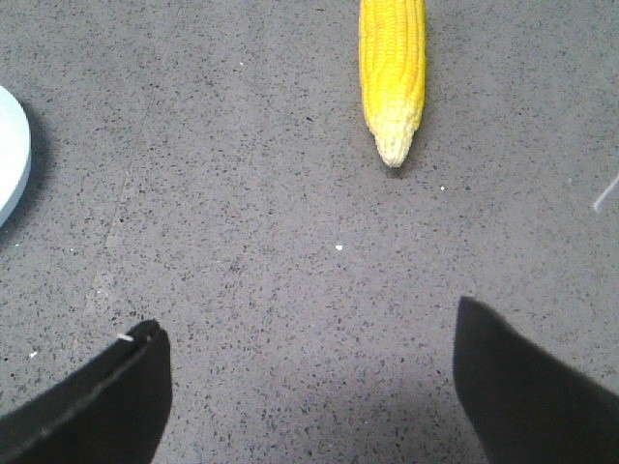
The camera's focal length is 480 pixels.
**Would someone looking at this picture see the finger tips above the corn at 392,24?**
No.

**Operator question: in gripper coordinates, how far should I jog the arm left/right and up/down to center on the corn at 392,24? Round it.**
Right: 2 inches, up: 3 inches.

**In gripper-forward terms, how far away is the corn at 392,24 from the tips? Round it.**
11 inches.

